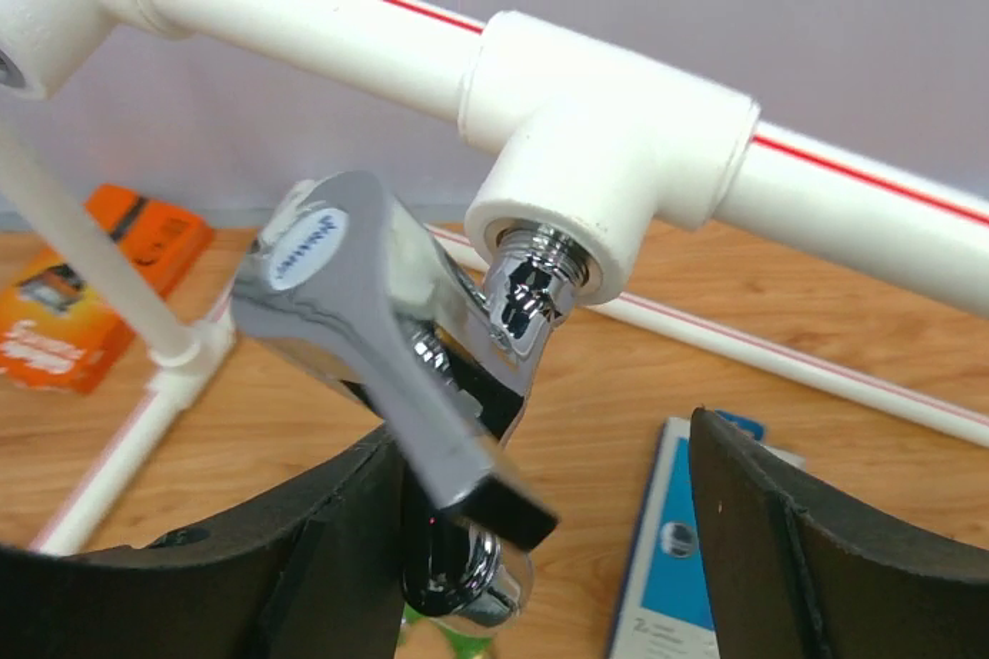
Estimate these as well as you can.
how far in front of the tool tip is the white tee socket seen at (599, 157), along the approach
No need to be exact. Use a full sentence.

For the fingertips to be even with the white tee socket seen at (599, 157), the arm must advance 3 centimetres.

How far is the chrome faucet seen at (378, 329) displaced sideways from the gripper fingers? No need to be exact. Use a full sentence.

The side offset from the fingertips to the chrome faucet seen at (378, 329) works out to 2 centimetres to the left.

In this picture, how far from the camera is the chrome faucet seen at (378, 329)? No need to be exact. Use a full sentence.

Relative to the camera, the chrome faucet seen at (378, 329) sits at a depth of 7 centimetres.

